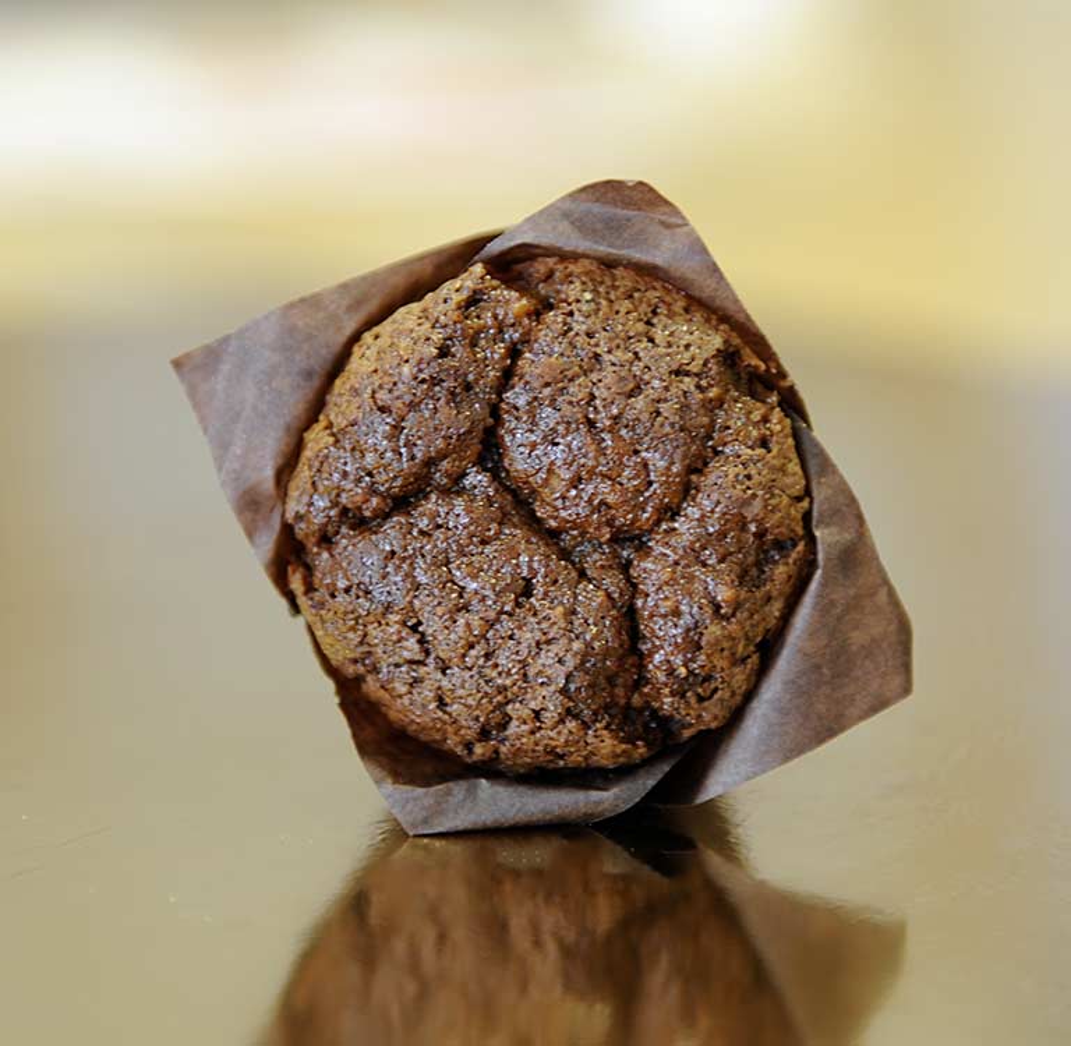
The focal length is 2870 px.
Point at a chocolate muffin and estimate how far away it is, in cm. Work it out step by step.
Location: (550, 518)
Edge pixels: (290, 576), (796, 459)
Size in the image = sqrt((796 - 290)**2 + (576 - 459)**2) = 519 px
True size ~ 6.9 cm
Distance from the camera = focal length * true size / size in the image = 2870 * 6.9 / 519 = 38.2 cm
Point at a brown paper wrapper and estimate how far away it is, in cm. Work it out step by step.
Location: (810, 645)
Edge pixels: (275, 310), (844, 728)
Size in the image = sqrt((844 - 275)**2 + (728 - 310)**2) = 706 px
True size ~ 9.6 cm
Distance from the camera = focal length * true size / size in the image = 2870 * 9.6 / 706 = 39.0 cm
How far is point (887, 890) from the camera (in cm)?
37.7
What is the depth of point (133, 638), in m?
0.47
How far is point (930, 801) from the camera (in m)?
0.40
